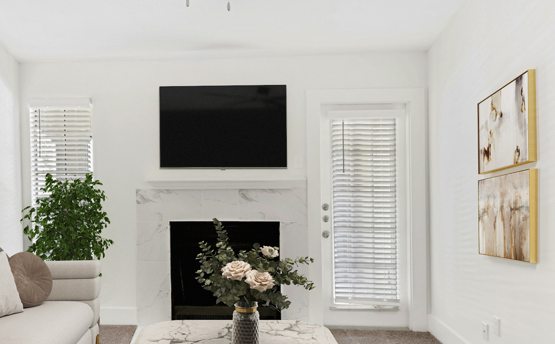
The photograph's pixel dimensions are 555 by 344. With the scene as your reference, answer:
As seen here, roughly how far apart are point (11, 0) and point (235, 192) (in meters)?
2.34

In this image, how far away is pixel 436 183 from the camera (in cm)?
456

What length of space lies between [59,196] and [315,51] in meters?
2.51

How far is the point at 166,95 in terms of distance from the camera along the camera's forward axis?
190 inches

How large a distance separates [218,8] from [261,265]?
219 centimetres

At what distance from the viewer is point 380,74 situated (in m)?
4.82

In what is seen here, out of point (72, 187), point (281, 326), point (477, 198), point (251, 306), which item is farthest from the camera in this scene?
point (72, 187)

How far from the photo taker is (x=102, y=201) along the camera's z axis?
4.82 m

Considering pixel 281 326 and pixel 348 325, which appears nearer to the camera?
pixel 281 326

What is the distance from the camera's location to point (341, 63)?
4837 mm

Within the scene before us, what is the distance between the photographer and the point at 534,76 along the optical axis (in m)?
2.66

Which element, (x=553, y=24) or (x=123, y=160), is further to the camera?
(x=123, y=160)

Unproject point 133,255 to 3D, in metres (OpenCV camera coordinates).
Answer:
(-1.31, 0.76, 4.82)

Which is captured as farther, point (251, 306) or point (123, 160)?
point (123, 160)

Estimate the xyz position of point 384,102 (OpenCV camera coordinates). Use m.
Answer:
(0.97, -0.63, 4.80)

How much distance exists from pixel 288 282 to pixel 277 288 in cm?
18

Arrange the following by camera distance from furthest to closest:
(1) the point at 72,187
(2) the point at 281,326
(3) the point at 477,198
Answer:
(1) the point at 72,187
(3) the point at 477,198
(2) the point at 281,326

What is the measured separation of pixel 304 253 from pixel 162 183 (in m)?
1.42

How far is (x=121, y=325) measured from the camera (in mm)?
4770

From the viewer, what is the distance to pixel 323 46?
4589mm

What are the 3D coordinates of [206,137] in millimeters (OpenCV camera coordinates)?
(-653, -318, 4802)

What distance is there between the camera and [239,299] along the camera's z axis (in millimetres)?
2245

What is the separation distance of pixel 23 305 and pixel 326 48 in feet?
10.2
